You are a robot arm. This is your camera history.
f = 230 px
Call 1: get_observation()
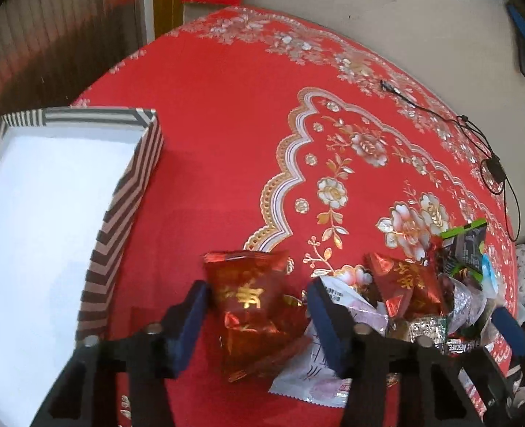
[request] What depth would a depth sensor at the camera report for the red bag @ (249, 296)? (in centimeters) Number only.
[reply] 9.9
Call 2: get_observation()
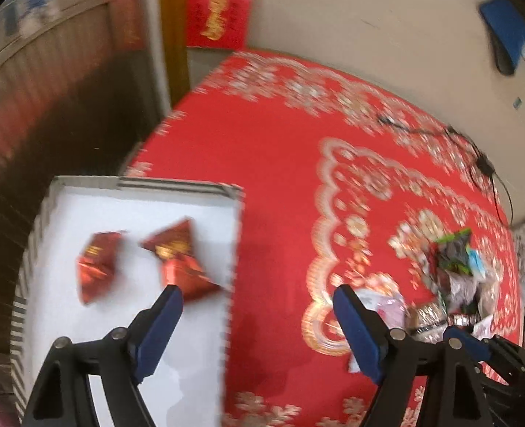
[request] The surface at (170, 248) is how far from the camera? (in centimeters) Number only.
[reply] 16.6
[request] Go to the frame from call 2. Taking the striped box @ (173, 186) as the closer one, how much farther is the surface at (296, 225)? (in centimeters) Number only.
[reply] 3.6
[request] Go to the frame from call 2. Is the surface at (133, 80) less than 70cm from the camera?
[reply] yes
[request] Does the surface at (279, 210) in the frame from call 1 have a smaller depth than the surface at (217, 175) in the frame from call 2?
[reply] yes
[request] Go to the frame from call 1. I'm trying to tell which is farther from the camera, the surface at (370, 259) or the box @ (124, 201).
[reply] surface at (370, 259)
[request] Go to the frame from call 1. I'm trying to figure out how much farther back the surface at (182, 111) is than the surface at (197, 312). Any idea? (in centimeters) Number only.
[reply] 7.9
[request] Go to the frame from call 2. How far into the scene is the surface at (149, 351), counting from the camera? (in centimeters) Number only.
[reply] 6.5
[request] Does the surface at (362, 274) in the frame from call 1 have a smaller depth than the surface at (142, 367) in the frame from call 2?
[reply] no
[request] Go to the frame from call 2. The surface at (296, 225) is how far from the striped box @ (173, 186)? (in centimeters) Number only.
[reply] 12.7
